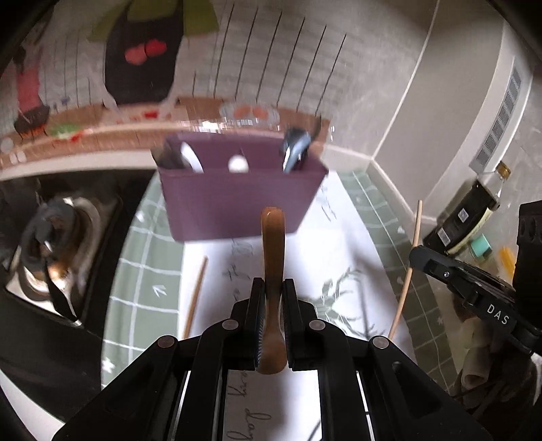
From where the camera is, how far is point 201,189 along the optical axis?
0.641 ft

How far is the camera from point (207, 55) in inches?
9.99

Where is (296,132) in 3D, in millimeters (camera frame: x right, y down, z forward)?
(33, -127, 251)

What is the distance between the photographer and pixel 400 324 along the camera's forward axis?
0.760ft

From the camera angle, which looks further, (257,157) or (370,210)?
(370,210)

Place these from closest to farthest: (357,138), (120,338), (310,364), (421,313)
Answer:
(310,364) < (120,338) < (421,313) < (357,138)

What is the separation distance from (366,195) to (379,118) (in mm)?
186

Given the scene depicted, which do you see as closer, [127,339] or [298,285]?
[127,339]

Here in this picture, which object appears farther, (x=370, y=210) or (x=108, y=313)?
(x=370, y=210)

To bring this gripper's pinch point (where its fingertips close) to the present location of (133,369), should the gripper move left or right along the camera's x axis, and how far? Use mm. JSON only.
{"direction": "left", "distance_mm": 46}

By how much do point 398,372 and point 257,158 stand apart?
271 millimetres

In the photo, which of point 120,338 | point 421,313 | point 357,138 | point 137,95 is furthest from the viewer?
point 357,138

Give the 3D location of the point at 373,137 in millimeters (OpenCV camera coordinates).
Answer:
(242, -218, 417)

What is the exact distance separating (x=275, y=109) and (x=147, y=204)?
0.286 m

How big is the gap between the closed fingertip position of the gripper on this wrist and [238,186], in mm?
114

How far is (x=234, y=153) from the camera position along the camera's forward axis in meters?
0.254

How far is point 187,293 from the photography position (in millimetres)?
206

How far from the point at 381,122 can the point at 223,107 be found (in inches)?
13.70

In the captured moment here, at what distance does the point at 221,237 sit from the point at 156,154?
0.131 meters

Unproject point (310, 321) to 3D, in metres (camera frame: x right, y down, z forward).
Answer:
(0.016, 0.037, 0.078)

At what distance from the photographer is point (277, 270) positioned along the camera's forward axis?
0.381ft

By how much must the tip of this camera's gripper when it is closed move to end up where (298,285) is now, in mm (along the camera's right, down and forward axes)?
(33, 34, 116)

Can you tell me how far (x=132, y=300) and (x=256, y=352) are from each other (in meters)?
0.178

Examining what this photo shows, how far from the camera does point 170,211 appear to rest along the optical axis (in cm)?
20.7

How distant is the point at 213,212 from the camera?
224 mm

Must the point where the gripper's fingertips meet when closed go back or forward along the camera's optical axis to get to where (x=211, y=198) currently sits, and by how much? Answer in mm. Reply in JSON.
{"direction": "forward", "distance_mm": 78}

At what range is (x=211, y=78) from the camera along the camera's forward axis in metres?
0.291
